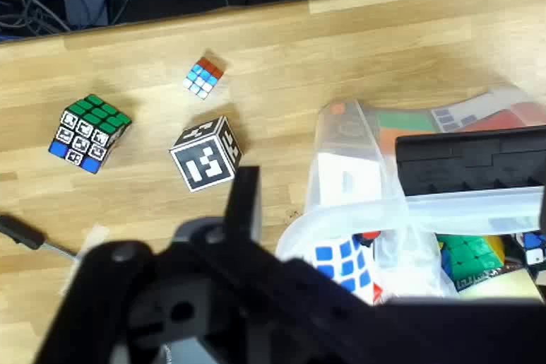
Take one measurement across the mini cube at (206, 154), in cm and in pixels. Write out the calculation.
Real size ~ 6.8 cm
Edge pixels: (194, 126), (218, 182)
Size in pixels = sqrt((218 - 194)**2 + (182 - 126)**2) = 61 px
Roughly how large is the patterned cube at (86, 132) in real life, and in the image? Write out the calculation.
Real size ~ 7.4 cm
Edge pixels: (68, 160), (106, 103)
Size in pixels = sqrt((106 - 68)**2 + (160 - 103)**2) = 69 px
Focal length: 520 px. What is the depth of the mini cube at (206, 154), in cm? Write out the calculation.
Distance = focal length * real size / size in pixels = 520 * 6.8 / 61 = 58.0 cm
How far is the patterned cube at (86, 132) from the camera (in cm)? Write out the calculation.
Distance = focal length * real size / size in pixels = 520 * 7.4 / 69 = 55.8 cm
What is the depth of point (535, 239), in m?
0.500
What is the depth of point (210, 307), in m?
0.116
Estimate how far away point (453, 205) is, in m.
0.336
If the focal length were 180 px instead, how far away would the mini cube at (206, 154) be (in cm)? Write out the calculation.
Distance = focal length * real size / size in pixels = 180 * 6.8 / 61 = 20.1 cm
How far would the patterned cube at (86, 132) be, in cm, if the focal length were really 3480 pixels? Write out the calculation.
Distance = focal length * real size / size in pixels = 3480 * 7.4 / 69 = 373.2 cm
